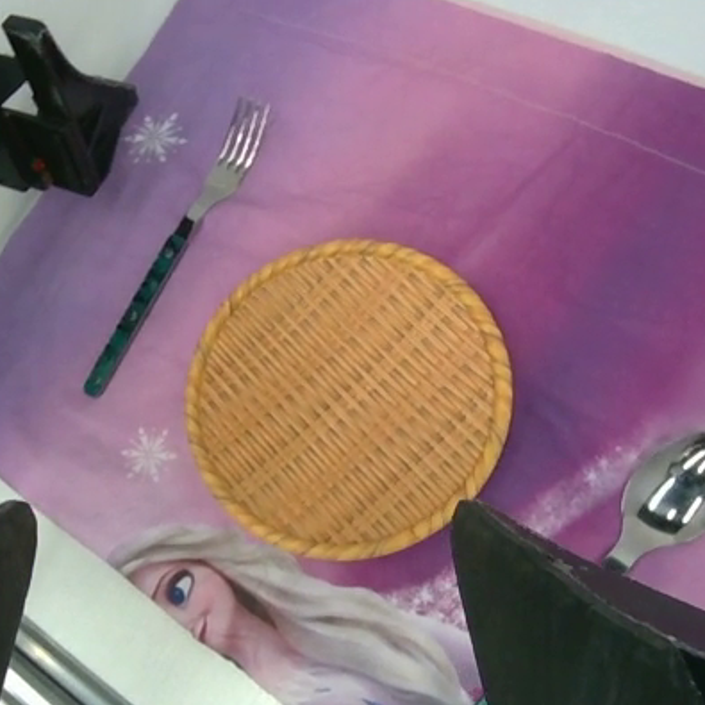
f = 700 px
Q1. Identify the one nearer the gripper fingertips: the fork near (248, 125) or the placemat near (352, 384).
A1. the placemat

